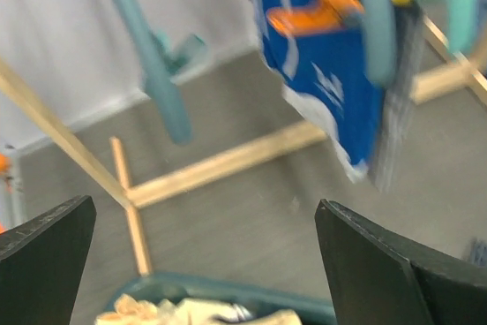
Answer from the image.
* **range to the orange clip @ column 311, row 19 from gripper tips:** 14.3 cm
